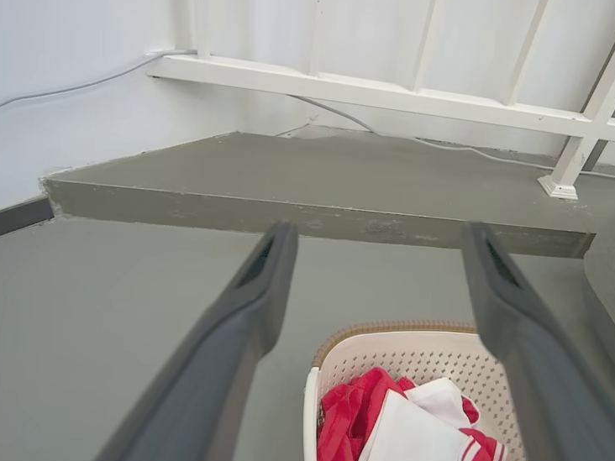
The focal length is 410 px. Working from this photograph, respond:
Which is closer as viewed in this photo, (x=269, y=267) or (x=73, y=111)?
(x=269, y=267)

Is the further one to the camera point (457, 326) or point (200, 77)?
point (200, 77)

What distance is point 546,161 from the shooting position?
957 millimetres

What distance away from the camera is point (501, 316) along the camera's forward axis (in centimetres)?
7.5

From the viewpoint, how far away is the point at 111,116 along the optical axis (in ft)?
2.39

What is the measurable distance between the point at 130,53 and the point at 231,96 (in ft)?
0.73

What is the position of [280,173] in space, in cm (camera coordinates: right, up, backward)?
(-5.2, 11.3, -81.3)

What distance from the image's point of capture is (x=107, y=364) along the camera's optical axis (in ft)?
1.86

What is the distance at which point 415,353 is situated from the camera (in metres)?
0.50

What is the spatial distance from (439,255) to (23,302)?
0.67 m

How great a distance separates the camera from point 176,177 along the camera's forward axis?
76.5 cm

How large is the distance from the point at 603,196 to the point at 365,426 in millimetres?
802

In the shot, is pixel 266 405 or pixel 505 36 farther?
pixel 505 36

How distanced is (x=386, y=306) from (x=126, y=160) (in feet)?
1.76

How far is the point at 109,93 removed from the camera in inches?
27.71

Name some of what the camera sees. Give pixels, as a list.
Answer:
- thin pale cable [457,148]

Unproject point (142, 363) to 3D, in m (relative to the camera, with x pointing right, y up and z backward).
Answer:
(-0.213, -0.173, -0.571)

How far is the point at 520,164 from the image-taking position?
0.94m
